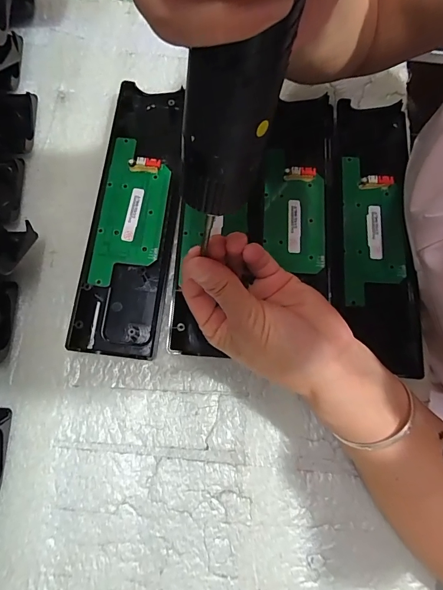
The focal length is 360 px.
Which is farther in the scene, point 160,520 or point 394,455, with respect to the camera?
point 160,520

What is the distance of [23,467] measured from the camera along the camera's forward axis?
0.279m

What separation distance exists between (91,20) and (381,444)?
18.07 inches

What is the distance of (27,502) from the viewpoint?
27.4 cm

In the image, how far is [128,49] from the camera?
0.354 meters

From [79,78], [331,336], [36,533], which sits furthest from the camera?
[79,78]

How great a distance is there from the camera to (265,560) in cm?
27.8

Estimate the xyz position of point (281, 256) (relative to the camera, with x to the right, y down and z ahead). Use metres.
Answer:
(0.051, -0.033, 0.314)

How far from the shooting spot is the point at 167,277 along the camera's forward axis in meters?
0.313

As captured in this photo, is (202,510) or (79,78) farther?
(79,78)

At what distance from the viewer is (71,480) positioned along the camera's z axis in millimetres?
279

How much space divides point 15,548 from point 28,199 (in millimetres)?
277

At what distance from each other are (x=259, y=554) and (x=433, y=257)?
24.1cm

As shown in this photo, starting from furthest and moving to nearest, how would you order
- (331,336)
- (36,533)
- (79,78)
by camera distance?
1. (79,78)
2. (36,533)
3. (331,336)

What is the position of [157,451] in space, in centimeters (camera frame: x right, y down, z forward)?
(-5.0, 12.1, 28.7)

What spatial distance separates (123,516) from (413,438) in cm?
21.0

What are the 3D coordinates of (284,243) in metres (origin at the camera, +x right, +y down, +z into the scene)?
(0.053, -0.045, 0.315)

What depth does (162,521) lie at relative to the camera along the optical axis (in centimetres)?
27.7

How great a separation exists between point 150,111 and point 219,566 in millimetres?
386

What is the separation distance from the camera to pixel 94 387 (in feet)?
0.959

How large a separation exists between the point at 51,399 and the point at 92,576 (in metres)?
0.127

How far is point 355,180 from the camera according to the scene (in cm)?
33.2

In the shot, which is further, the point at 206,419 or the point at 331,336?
the point at 206,419
